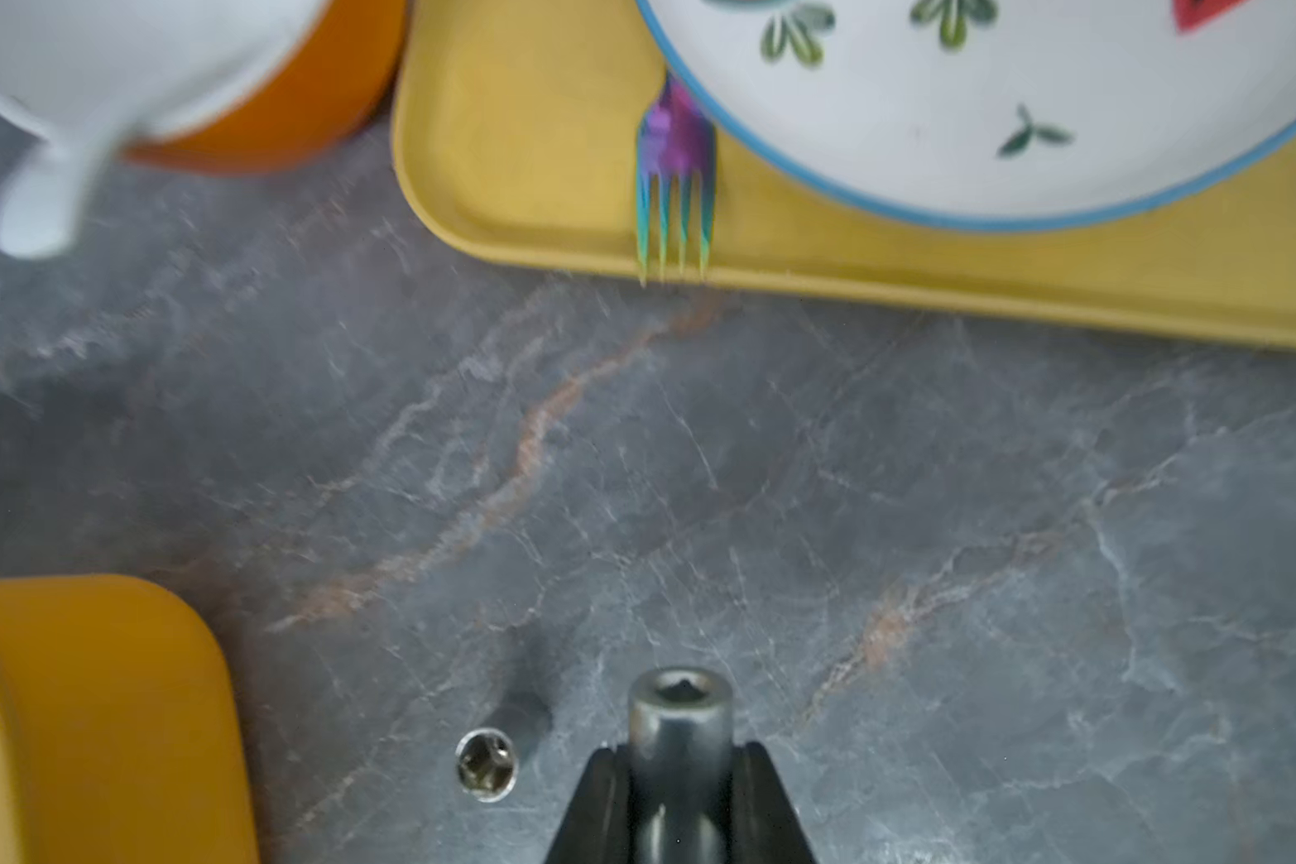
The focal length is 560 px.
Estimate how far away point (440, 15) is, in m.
0.172
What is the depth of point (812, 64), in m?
0.154
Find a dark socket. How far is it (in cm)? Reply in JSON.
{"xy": [680, 718], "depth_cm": 8.3}
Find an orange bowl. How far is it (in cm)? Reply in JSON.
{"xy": [312, 91], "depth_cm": 13.7}
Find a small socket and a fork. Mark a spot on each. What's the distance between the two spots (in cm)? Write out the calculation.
Small socket: pixel (487, 764), depth ~ 14.0 cm
Fork: pixel (675, 142), depth ~ 16.3 cm
Gap across the image ~ 16.5 cm
Depth gap = 16.3 - 14.0 = 2.3 cm
Total distance = sqrt(gap across the image**2 + depth gap**2) = sqrt(16.5**2 + 2.3**2) = 16.7 cm
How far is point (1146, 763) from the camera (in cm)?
14.4
